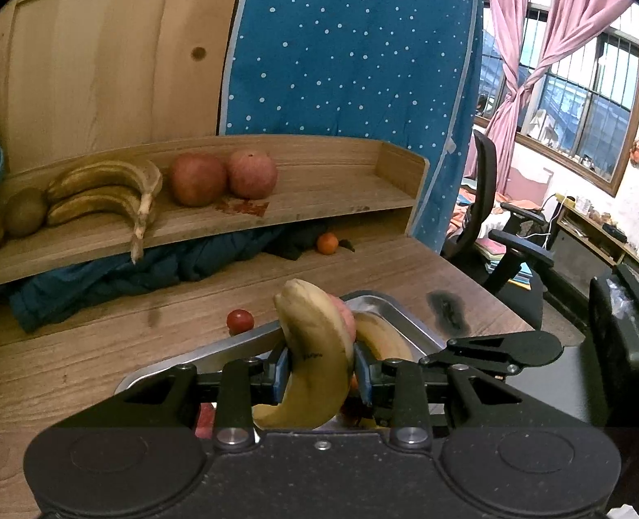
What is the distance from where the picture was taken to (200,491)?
40 mm

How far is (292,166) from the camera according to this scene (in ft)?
1.440

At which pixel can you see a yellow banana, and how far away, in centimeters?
(315, 352), 12.3 centimeters

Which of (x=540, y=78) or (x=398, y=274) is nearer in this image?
(x=398, y=274)

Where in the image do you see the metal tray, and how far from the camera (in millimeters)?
(397, 316), 319 millimeters

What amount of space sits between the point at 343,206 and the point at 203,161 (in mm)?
187

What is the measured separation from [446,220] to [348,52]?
41.1cm

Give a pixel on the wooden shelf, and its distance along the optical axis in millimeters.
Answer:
(319, 201), 396 millimeters

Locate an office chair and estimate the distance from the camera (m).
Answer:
(499, 238), 0.791 m

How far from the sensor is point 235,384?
83mm

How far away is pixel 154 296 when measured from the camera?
0.291 meters

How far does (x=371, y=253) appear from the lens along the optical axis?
0.439 m

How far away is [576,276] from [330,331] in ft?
7.885

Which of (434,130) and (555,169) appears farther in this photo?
(555,169)

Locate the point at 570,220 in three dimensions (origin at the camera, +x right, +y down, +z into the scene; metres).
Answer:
(1.645, -0.285, 1.498)

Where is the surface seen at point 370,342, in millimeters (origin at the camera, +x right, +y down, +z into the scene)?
(46, 74, 264)

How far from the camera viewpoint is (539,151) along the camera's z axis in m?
1.802

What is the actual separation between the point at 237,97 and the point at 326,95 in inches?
5.56

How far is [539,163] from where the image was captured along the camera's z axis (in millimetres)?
1828

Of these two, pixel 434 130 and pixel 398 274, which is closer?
pixel 398 274

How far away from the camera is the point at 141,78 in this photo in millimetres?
267

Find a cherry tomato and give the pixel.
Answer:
(240, 320)
